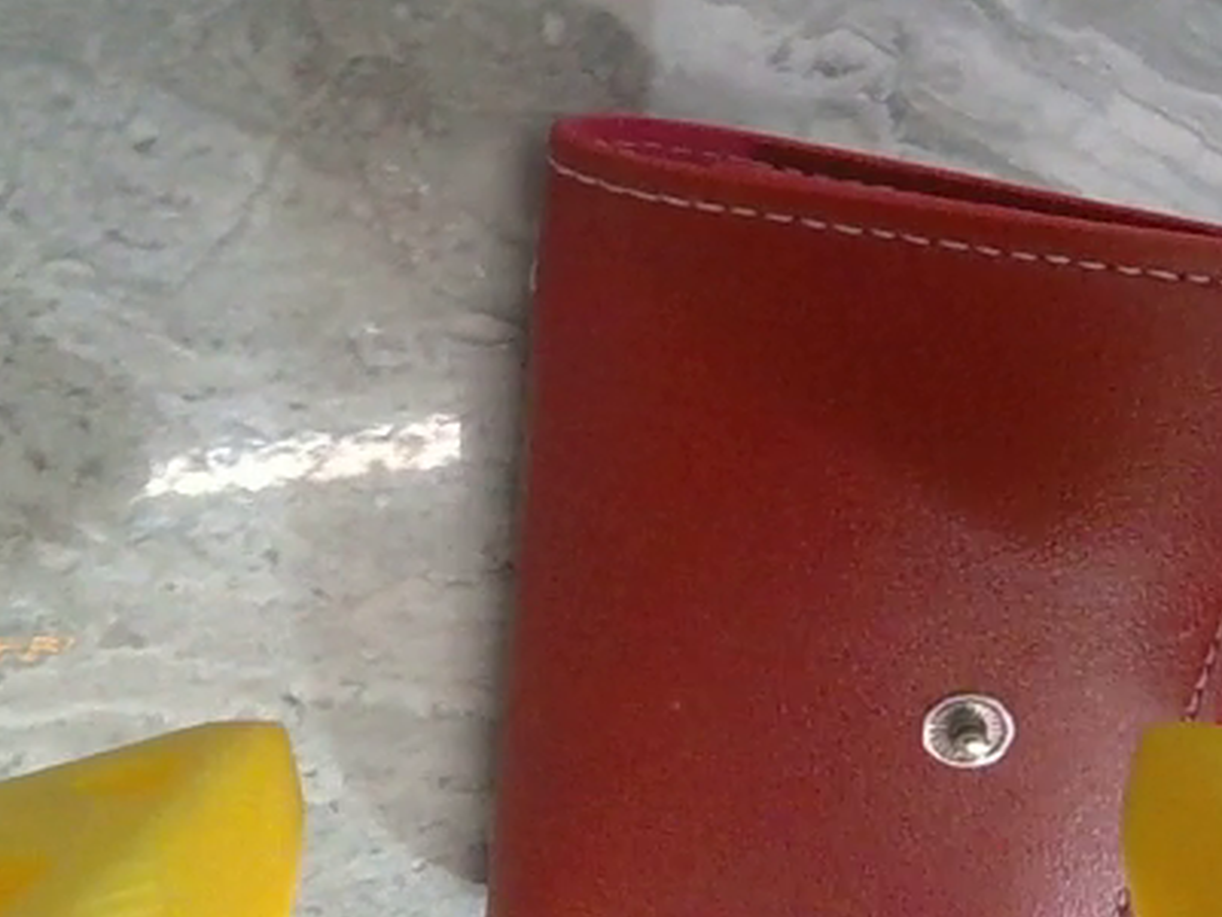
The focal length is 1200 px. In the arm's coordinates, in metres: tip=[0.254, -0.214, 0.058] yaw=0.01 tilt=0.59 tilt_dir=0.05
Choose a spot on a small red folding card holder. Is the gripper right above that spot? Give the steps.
Small red folding card holder: pixel (918, 461)
Spot straight below the gripper: (508, 563)
Error right in the image ≈ 0.030 m
Error up in the image ≈ 0.016 m
Image right, in the arm's axes = (cos(yaw), sin(yaw)) = (cos(0.01), sin(0.01)) = (1.000, 0.010)
Image up, in the arm's axes = (-sin(yaw), cos(yaw)) = (-0.010, 1.000)
Move = error right · image right + error up · image up = 0.030 · (1.000, 0.010) + 0.016 · (-0.010, 1.000) = (0.030, 0.016) m
Target = tip + move = (0.254, -0.214) + (0.030, 0.016) = (0.284, -0.198) m
Length of the move = √(0.030² + 0.016²) = 0.034 m
Lined up (within 0.02 m)? 0.034 ≥ 0.02, so no
